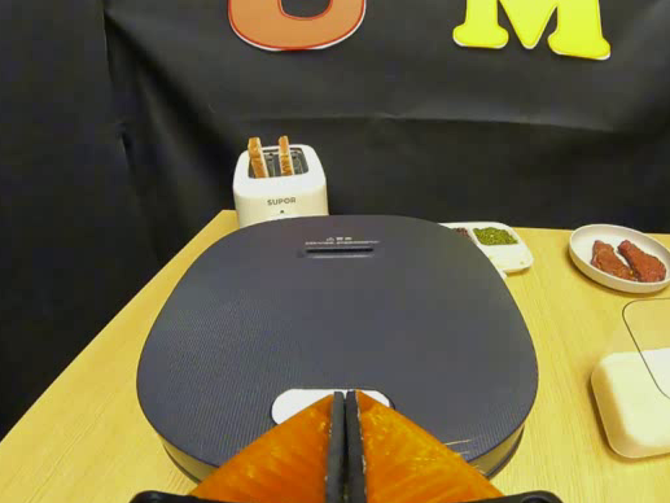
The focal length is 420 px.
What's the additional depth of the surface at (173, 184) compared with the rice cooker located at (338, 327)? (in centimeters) 65.7 centimetres
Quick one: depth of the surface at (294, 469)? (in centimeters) 9.7 centimetres
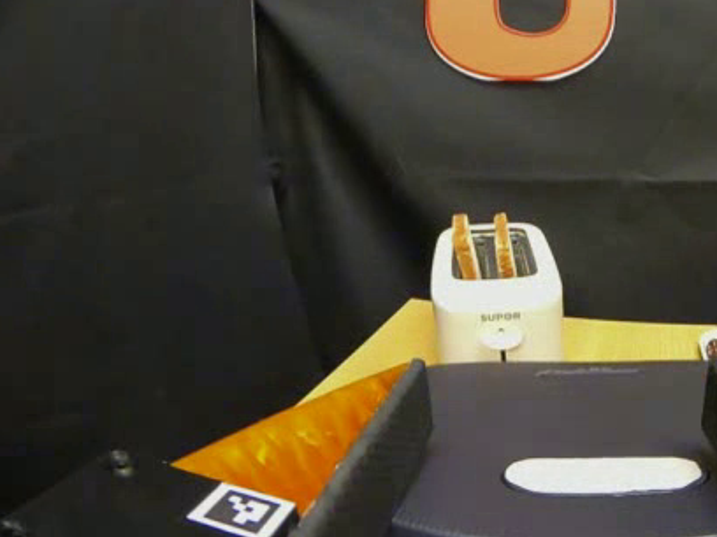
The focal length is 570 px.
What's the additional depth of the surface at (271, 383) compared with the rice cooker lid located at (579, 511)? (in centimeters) 86.0 centimetres
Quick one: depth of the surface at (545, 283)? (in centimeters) 48.5 centimetres
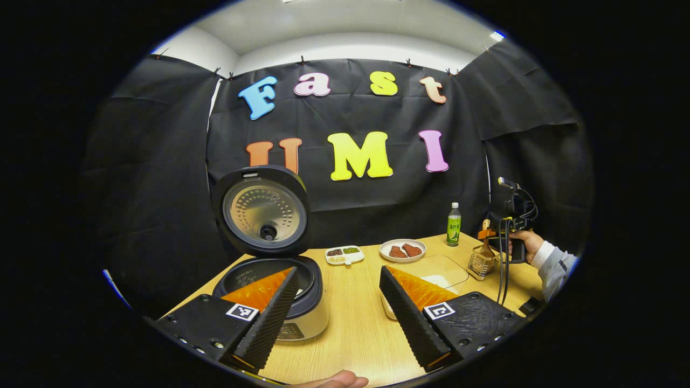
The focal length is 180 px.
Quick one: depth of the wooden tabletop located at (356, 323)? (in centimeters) 28.5 centimetres
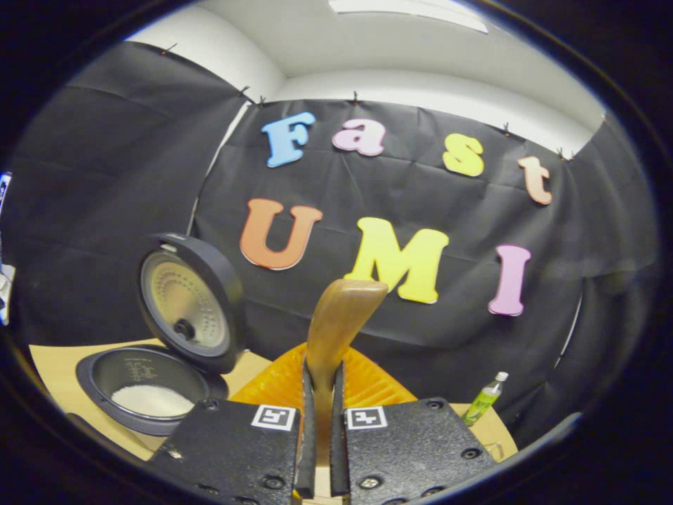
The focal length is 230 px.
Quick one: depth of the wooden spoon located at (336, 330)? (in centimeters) 9.0 centimetres
